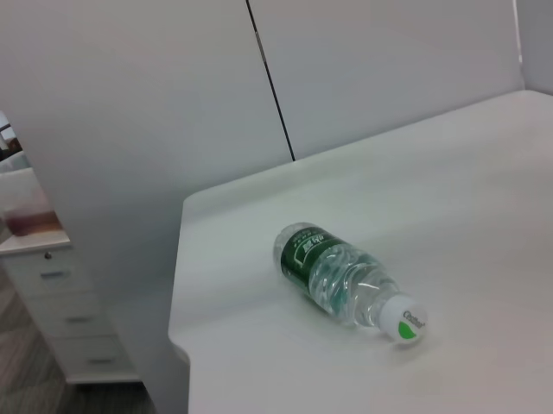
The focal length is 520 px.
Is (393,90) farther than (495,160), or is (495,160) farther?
(393,90)

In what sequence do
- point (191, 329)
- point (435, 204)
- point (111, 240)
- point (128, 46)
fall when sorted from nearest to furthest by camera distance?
point (191, 329), point (435, 204), point (128, 46), point (111, 240)

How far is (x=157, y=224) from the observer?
2.918 ft

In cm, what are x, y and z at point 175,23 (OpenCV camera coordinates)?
(-15.5, -27.0, 76.9)

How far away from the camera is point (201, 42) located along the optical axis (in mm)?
785

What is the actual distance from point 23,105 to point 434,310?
661 millimetres

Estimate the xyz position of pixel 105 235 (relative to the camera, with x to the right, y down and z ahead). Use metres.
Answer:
(-0.297, 0.047, 0.884)

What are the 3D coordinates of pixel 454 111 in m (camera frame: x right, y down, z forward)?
(0.289, -0.162, 0.881)

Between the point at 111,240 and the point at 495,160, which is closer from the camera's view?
the point at 495,160

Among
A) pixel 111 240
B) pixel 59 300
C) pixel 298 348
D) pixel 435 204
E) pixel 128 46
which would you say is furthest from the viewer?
pixel 59 300

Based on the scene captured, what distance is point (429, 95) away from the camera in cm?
87.8

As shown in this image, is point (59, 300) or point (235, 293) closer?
point (235, 293)

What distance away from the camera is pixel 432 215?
0.577 meters

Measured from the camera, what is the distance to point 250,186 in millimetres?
824

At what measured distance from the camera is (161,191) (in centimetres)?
86.6

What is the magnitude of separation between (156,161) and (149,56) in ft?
0.538

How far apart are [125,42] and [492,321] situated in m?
0.627

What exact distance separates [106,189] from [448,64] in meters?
0.592

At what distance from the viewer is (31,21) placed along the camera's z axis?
0.739 meters

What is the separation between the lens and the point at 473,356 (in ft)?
1.217

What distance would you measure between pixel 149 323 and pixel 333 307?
2.052ft

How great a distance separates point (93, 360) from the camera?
5.524ft

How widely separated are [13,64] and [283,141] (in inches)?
16.34
